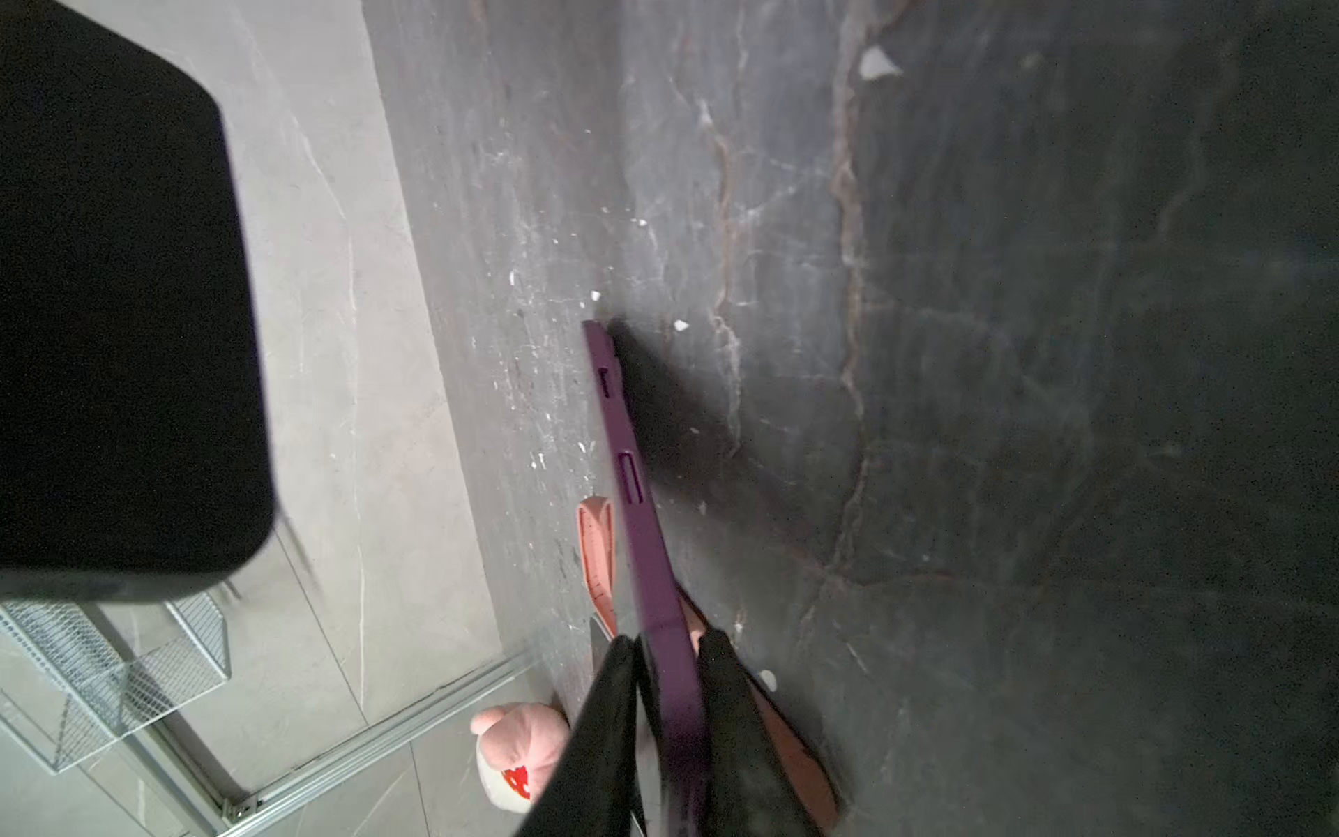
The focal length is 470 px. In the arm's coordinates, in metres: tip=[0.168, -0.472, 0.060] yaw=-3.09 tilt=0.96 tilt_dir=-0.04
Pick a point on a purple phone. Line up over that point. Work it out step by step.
Purple phone: at (671, 664)
Where the gripper would land: (821, 565)
Gap right in the picture ≈ 0.011 m (as if seen from straight overhead; perspective puts the point's pixel left of the landing spot)
Gap up in the picture ≈ 0.017 m (as if seen from straight overhead; perspective puts the point's pixel below the landing spot)
Picture right, in the arm's axes = (cos(yaw), sin(yaw)) = (cos(-3.09), sin(-3.09)) = (-0.999, -0.052)
Picture up, in the arm's axes = (-sin(yaw), cos(yaw)) = (0.052, -0.999)
Move = gap right * picture right + gap up * picture up = 0.011 * (-0.999, -0.052) + 0.017 * (0.052, -0.999) = (-0.010, -0.018) m
Goal = tip + move = (0.168, -0.472) + (-0.010, -0.018) = (0.158, -0.490) m
Distance to move = sqrt((-0.010)^2 + (-0.018)^2) = 0.021 m
Lined up to begin with (within 0.02 m)? 0.021 >= 0.02, so no
